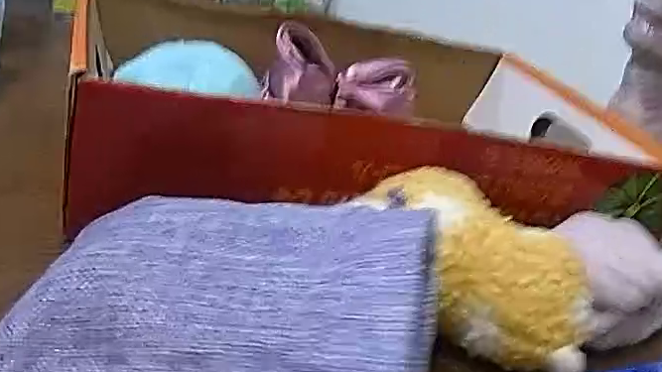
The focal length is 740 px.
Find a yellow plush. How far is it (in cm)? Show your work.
Location: (510, 284)
Opposite edges: (441, 333), (512, 221)
Apparent size = sqrt((512 - 441)**2 + (333 - 221)**2) = 133 px
Physical size ~ 4.9 cm
Depth = focal length * physical size / apparent size = 740 * 4.9 / 133 = 27.3 cm
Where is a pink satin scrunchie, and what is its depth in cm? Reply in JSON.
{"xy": [300, 73], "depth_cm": 40.9}
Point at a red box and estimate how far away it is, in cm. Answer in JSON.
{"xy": [135, 140], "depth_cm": 25.9}
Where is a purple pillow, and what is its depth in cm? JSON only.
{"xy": [273, 314], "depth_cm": 19.2}
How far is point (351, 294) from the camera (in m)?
0.20
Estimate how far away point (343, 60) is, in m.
0.50
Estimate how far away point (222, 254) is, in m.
0.21
